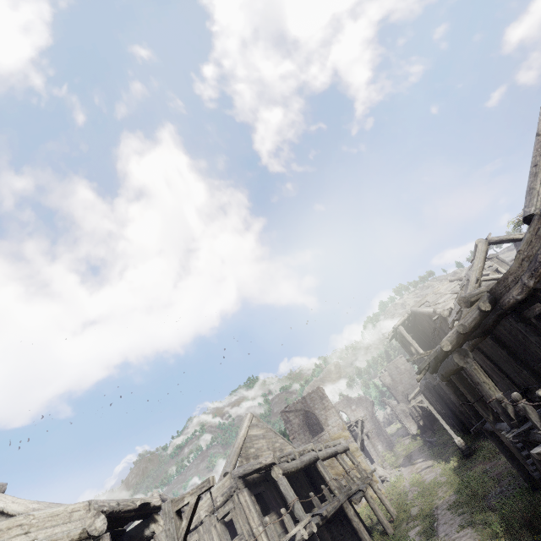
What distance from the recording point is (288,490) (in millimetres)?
11477

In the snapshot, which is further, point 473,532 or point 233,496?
point 233,496

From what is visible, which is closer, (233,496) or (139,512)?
(139,512)

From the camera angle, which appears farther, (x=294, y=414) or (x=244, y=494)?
(x=294, y=414)

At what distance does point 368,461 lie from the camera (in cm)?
2852

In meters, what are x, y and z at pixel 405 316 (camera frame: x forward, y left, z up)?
(26.61, -13.26, -4.53)

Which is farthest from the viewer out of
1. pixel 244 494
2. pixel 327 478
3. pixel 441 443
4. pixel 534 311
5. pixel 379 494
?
pixel 441 443

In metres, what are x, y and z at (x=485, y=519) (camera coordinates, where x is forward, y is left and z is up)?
(9.34, -7.42, -8.59)

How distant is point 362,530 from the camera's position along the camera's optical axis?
13.2m

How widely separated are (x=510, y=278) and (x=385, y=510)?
74.5 feet

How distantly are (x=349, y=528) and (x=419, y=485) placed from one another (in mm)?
7814

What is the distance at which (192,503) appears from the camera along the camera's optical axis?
21.0 ft

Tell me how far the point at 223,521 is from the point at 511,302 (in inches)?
583

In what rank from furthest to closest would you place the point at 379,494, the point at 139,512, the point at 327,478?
the point at 379,494
the point at 327,478
the point at 139,512

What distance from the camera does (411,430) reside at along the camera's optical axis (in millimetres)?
46250

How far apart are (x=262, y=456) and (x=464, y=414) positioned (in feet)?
67.3

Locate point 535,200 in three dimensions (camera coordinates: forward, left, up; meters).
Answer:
(5.73, -5.62, 1.48)

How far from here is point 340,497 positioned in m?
12.6

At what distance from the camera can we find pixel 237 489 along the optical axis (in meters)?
12.4

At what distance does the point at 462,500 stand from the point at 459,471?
23.7ft

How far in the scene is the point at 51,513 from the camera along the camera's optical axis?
262 inches

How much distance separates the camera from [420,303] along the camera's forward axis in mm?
26438

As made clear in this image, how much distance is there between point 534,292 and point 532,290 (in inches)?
6.7
